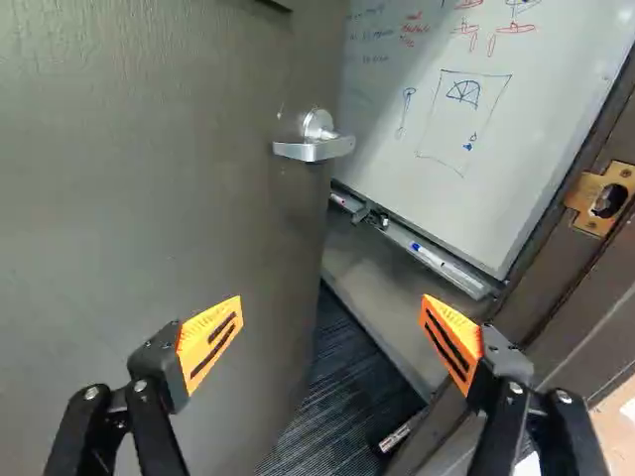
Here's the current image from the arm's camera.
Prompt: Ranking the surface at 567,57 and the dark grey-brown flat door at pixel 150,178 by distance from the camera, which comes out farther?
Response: The surface at 567,57

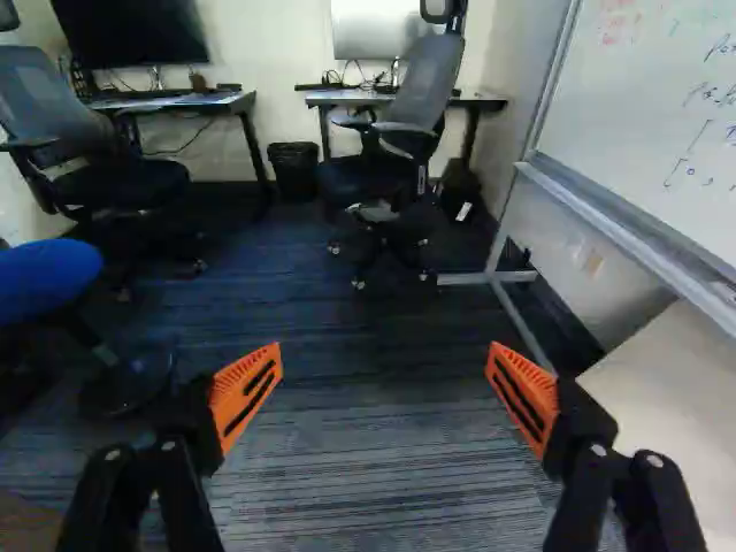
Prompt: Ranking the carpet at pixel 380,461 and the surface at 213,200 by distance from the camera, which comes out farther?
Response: The surface at 213,200

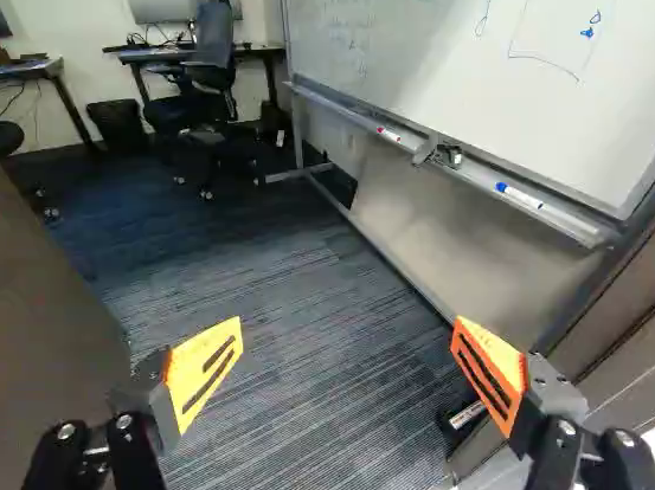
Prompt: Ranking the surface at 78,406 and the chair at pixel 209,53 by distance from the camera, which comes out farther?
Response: The chair at pixel 209,53

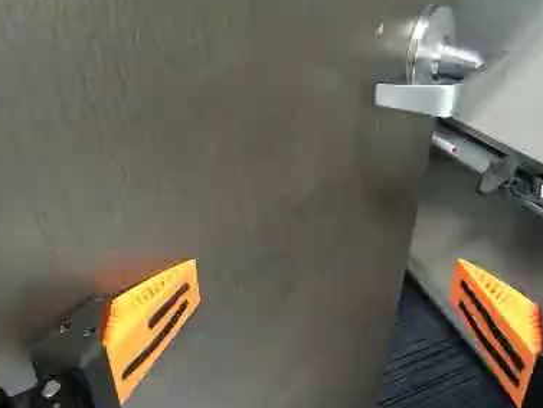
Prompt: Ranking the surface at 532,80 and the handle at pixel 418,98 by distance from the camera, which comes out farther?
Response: The surface at 532,80

